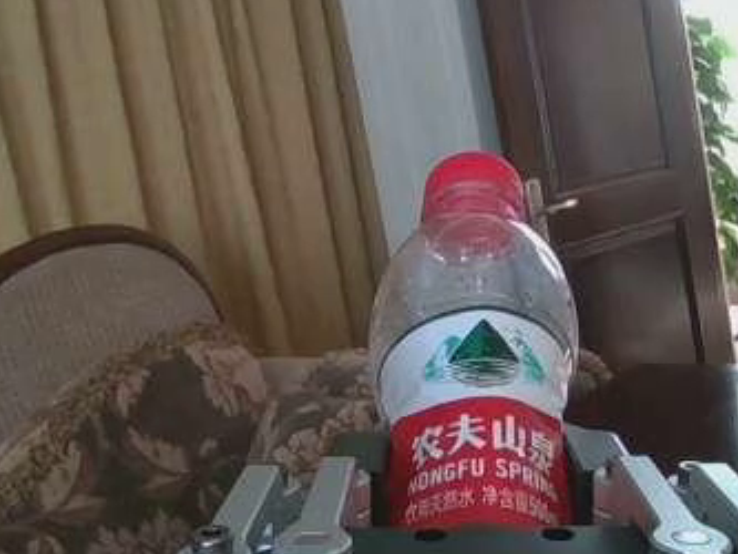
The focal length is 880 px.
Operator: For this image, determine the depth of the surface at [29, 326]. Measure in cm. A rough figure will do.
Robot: It's roughly 167 cm from the lens.
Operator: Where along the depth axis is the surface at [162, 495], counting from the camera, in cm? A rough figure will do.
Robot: Roughly 152 cm.
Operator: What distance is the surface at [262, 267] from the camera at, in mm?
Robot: Close to 2718 mm.
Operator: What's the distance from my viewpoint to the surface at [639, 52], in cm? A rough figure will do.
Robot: Around 250 cm.
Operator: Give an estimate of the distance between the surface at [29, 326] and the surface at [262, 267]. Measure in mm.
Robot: I get 1100 mm.
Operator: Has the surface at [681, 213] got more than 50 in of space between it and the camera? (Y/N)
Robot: Y
